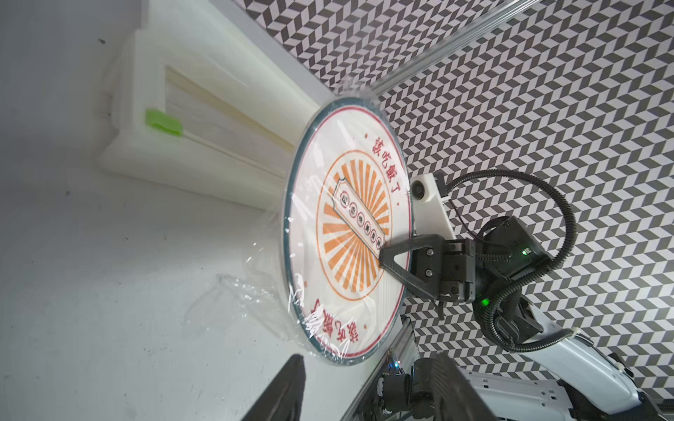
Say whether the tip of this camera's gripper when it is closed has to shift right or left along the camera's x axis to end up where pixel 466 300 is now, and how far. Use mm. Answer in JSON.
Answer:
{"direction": "right", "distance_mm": 127}

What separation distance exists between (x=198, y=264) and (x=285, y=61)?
0.500 meters

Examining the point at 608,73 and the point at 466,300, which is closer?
the point at 466,300

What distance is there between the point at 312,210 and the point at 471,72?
805 mm

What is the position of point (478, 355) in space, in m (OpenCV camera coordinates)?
(0.411, 0.402, 0.732)

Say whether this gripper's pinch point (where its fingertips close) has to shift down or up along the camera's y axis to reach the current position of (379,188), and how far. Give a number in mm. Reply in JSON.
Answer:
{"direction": "up", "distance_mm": 76}

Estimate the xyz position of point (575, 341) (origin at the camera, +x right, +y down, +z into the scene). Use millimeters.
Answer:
(334, 169, 342)

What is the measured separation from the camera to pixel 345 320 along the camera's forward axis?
0.562 feet

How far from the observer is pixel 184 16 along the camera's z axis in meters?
0.222

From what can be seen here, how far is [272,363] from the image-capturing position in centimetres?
32.0

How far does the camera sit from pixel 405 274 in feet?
0.789

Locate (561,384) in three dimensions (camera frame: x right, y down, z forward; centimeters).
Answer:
(36.6, 26.8, 40.0)

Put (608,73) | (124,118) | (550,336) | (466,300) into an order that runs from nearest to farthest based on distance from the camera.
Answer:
(124,118) → (466,300) → (550,336) → (608,73)

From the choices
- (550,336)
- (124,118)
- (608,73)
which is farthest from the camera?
(608,73)

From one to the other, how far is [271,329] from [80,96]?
11.90 inches

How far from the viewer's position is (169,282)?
0.238 metres

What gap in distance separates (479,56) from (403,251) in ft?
2.448

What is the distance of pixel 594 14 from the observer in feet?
1.914

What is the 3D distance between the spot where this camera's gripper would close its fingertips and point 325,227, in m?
0.077

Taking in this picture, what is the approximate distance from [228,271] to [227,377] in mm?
110

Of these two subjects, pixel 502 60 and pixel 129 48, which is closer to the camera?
pixel 129 48

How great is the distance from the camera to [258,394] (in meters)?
0.288

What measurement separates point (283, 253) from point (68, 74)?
275mm

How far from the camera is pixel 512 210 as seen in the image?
2.239 ft

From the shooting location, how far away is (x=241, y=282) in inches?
12.17

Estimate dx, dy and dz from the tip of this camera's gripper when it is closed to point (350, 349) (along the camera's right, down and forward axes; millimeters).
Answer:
(3, 39, 75)

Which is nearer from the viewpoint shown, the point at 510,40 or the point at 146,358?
the point at 146,358
